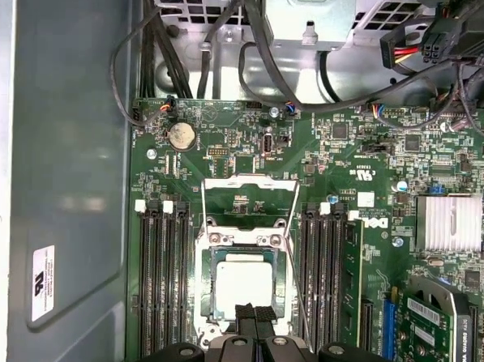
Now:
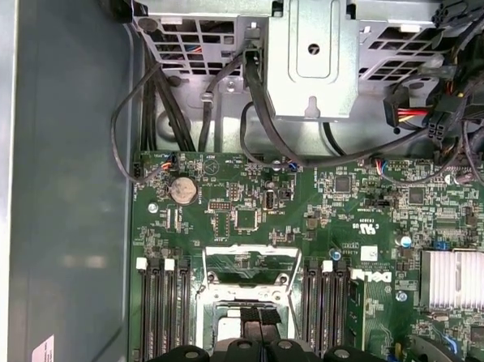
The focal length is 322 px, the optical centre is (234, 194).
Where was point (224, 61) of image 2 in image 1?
[223, 4]
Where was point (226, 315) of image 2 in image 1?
[225, 259]
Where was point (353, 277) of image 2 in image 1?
[350, 219]
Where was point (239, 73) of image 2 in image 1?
[237, 20]
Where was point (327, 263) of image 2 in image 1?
[325, 205]
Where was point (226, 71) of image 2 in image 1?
[224, 17]
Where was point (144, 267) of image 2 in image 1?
[143, 210]
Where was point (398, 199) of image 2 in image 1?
[394, 146]
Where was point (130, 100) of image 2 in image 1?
[129, 43]
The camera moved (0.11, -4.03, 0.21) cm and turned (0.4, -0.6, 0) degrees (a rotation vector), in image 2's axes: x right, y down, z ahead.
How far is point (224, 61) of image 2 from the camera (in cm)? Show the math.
Match in image 1: (223, 4)
Lens distortion: small
Without the rotation = (223, 4) rotated by (-0.4, 0.6, 0) degrees = (226, 7)
Parallax in y = 7 - 61 = -54 px
Pixels from centre = 7 - 194 = -187 px
Depth = (focal length * move down - pixels from centre * move ahead) / parallax = (322 * (-4.03) - (-187) * 0.21) / (-54) = (-1297.66 - (-39.27)) / (-54) = -1258.39 / (-54) = 23.3 cm
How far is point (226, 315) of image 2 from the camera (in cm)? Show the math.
Match in image 1: (225, 259)
Lens distortion: small
Without the rotation = (225, 259) rotated by (-0.4, 0.6, 0) degrees = (228, 261)
Parallax in y = 261 - 315 = -54 px
Pixels from centre = 261 - 194 = 67 px
Depth = (focal length * move down - pixels from centre * move ahead) / parallax = (322 * (-4.03) - 67 * 0.21) / (-54) = (-1297.66 - 14.07) / (-54) = -1311.73 / (-54) = 24.3 cm
